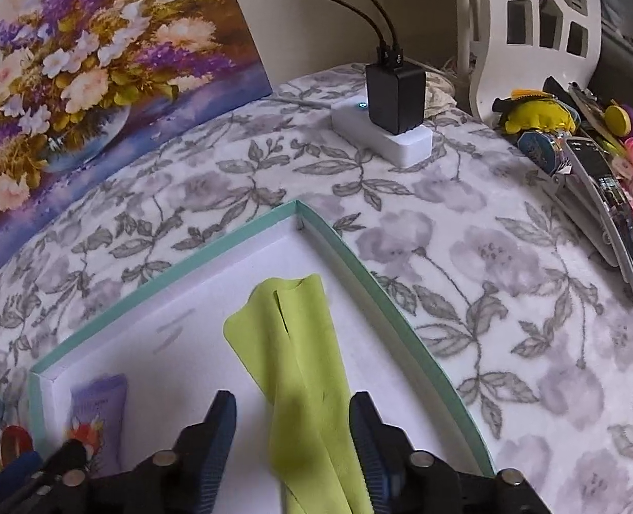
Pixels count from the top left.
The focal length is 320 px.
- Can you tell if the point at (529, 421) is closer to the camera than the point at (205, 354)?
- yes
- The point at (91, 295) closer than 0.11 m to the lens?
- no
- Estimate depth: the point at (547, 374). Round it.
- The point at (547, 374) has a depth from the camera of 0.16 m.
